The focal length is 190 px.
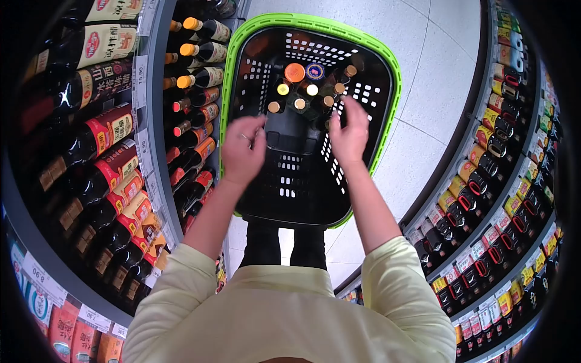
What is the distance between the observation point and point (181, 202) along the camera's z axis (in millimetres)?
605

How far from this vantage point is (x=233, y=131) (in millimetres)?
302

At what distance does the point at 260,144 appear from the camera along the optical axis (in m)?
0.322

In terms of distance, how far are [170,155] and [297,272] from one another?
470mm

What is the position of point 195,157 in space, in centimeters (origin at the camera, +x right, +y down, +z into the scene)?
(-31.2, -9.3, 56.4)

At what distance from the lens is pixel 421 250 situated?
3.058ft

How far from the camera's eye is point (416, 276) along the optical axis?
0.211 meters

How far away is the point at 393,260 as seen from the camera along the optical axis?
0.822ft

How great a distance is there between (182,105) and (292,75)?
1.186ft

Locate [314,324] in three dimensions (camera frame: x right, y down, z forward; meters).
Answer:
(0.036, 0.187, 0.196)

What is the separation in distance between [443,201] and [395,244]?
0.938 meters

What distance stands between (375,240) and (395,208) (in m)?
1.011

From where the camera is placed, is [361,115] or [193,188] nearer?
[361,115]

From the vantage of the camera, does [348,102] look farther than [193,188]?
No

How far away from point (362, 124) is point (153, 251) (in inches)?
23.40

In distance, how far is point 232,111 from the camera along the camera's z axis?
0.344 m

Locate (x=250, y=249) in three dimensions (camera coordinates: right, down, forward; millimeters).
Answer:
(-120, 206, 564)

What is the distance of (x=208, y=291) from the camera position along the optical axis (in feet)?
0.858

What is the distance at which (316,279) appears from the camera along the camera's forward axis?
0.463 m

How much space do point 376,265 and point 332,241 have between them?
1085 millimetres
